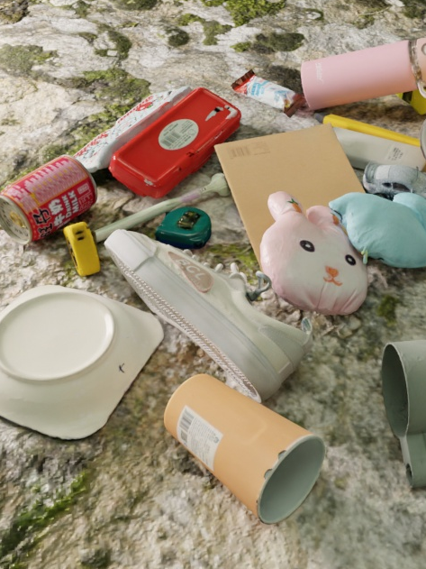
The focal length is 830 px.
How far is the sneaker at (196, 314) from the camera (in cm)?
78.6
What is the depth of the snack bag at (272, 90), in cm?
112.5
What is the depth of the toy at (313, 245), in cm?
84.4
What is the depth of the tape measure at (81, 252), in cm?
85.1
